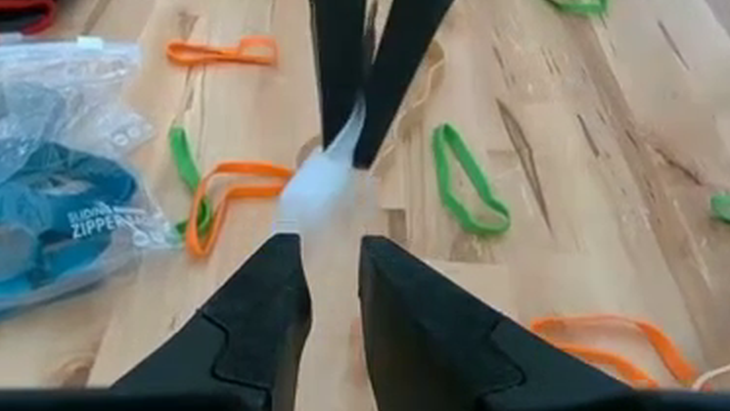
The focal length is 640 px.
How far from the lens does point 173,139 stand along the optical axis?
0.346 metres

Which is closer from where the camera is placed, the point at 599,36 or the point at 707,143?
the point at 707,143

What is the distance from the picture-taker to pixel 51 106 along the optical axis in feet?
1.031

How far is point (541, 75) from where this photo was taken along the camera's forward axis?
0.415m

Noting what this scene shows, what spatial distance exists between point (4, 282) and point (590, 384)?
0.255m

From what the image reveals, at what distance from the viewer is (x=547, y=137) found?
374 millimetres

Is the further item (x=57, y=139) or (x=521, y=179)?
(x=521, y=179)

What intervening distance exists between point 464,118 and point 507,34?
10.0 cm

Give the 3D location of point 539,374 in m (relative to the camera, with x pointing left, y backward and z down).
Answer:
(-0.017, -0.066, 0.016)

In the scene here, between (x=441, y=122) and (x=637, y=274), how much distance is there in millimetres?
130

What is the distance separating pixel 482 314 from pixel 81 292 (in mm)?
248

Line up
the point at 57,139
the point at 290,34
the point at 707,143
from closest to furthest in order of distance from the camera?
1. the point at 57,139
2. the point at 707,143
3. the point at 290,34

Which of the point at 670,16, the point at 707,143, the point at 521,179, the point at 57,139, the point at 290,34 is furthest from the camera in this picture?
the point at 670,16

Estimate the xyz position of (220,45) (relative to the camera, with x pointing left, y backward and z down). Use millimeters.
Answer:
(98, -415, -108)

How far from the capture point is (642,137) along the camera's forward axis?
14.95 inches

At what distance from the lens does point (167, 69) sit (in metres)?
0.393

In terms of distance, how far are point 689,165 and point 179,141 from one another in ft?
0.917

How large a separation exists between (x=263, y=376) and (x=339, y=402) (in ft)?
0.682

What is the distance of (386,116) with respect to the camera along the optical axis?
0.134 metres

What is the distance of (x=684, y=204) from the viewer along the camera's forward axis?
0.348 metres

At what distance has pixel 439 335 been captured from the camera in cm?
7.3

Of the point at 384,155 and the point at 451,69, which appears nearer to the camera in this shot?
the point at 384,155

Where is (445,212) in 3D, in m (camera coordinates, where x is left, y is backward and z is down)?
(-0.039, -0.331, 0.003)
